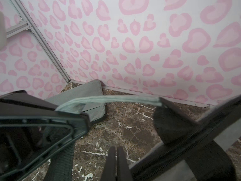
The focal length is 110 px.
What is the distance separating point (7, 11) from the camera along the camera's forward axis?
50.1cm

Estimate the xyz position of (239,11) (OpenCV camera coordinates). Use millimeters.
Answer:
(287, -178, 276)

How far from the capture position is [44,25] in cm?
56.6

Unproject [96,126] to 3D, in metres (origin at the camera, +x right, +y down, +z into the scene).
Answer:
(-0.116, 0.160, 0.500)

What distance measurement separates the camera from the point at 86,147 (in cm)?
44.2

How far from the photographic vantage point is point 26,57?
598 mm

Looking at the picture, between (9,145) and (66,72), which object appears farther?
(66,72)

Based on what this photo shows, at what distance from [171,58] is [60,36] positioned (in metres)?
0.576

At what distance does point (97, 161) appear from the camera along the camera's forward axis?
40.0cm

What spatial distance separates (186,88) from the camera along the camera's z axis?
1.560ft

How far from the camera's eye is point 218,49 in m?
0.341

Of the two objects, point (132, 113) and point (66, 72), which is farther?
point (66, 72)

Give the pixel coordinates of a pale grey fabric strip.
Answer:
[112, 99]

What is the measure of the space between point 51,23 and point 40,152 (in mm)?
655

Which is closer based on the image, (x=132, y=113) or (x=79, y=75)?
(x=132, y=113)

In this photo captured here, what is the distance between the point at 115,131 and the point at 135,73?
10.61 inches

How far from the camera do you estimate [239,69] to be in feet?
1.162

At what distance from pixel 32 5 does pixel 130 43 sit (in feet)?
1.736
